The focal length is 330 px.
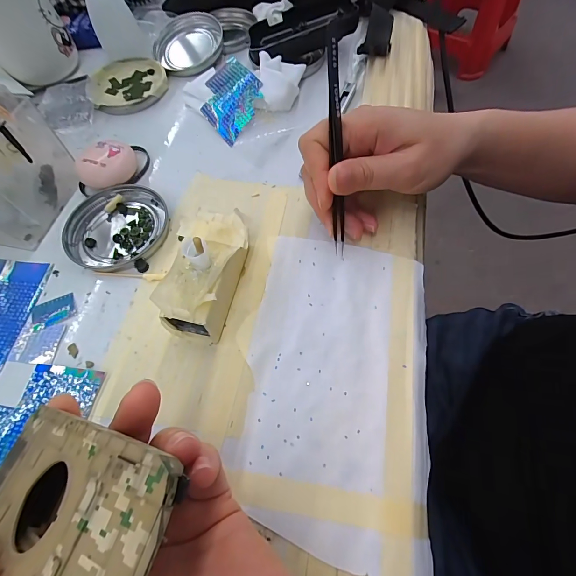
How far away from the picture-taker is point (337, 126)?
0.661 ft

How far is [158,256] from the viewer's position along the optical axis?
252mm

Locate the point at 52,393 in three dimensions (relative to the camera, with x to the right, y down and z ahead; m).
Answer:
(-0.148, 0.066, 0.208)

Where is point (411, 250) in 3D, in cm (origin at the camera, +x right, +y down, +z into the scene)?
(8.9, -2.7, 24.0)

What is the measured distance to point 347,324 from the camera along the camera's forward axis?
217mm

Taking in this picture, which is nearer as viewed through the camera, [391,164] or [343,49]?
[391,164]

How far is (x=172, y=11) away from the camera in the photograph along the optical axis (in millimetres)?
387

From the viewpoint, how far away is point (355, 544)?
16.3 centimetres

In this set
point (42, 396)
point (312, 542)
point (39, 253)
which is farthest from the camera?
point (39, 253)

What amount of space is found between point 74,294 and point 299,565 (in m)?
0.222

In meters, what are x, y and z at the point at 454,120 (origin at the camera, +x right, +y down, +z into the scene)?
(0.116, -0.116, 0.230)

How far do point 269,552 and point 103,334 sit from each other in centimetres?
16.7

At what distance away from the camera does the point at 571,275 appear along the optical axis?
0.973 m

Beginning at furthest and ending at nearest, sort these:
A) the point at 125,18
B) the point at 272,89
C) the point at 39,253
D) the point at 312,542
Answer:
the point at 125,18 > the point at 272,89 > the point at 39,253 > the point at 312,542

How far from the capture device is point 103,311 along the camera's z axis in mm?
234

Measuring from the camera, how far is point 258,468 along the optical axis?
18.2 cm

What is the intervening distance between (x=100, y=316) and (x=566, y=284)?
1.211 m

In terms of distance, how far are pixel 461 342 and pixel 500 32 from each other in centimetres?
182.5

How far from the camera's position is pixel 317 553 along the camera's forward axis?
0.534ft

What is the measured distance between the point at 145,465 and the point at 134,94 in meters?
0.375

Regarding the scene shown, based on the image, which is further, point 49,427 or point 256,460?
point 256,460

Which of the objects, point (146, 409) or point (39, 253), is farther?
point (39, 253)

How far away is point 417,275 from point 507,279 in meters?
0.995
